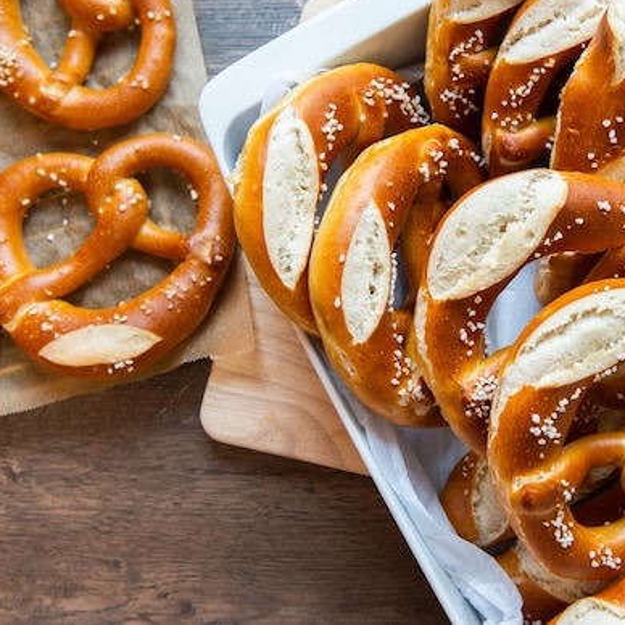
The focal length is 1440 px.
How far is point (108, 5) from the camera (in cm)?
77.5
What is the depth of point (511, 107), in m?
0.656
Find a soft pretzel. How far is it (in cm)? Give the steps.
Location: (369, 263)
Edges: (363, 401), (408, 131)
Size in pixels = √((408 − 363)² + (401 − 131)²) = 274 px
True size ≈ 12.1 cm
Depth = focal length × true size / size in pixels = 1440 × 12.1 / 274 = 63.6 cm
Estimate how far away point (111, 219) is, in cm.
75.9
